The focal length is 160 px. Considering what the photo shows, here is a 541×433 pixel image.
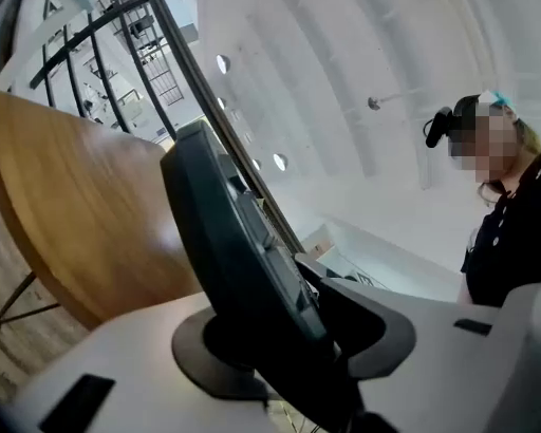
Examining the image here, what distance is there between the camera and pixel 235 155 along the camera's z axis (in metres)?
0.68

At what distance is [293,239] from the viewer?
900mm

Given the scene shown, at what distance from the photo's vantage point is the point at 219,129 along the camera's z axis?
62.4cm

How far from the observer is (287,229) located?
87.2cm

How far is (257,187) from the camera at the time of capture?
752 mm
